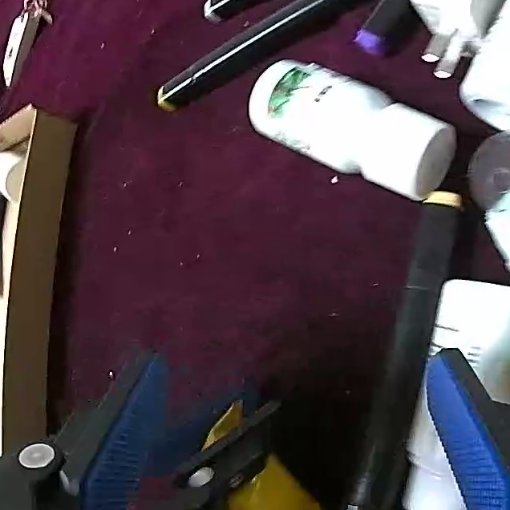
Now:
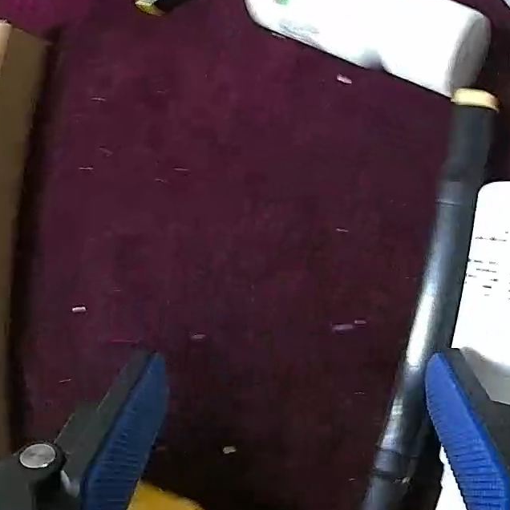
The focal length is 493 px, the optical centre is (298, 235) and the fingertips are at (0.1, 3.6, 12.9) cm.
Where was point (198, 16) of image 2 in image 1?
[207, 115]
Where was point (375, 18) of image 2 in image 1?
[354, 133]
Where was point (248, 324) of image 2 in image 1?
[250, 395]
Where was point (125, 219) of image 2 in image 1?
[147, 296]
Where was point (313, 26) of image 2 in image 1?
[301, 140]
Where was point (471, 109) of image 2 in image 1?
[438, 208]
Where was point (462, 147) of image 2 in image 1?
[430, 242]
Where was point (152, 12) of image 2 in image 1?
[167, 107]
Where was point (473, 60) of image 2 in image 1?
[439, 167]
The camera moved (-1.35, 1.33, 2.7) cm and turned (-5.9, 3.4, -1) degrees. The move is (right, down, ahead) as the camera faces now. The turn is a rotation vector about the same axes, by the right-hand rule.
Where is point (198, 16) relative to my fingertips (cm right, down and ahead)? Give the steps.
Match in image 1: (207, 115)
Lens distortion: too large to triangulate
Depth by eye ≈ 21.2 cm
Right of the camera ≈ -4.7 cm
Down from the camera ≈ -10.3 cm
From the fingertips = (right, down, depth) - fingertips = (-4.7, -10.3, 21.2) - (0.1, 3.6, 12.9) = (-4.8, -13.9, 8.3) cm
Between the fingers? no
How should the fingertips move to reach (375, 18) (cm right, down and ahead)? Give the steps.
Match in image 1: (354, 133)
Lens distortion: too large to triangulate
Depth by eye ≈ 13.4 cm
Right of the camera ≈ 2.3 cm
Down from the camera ≈ -6.4 cm
From the fingertips = (right, down, depth) - fingertips = (2.3, -6.4, 13.4) - (0.1, 3.6, 12.9) = (2.2, -10.0, 0.5) cm
Between the fingers? no
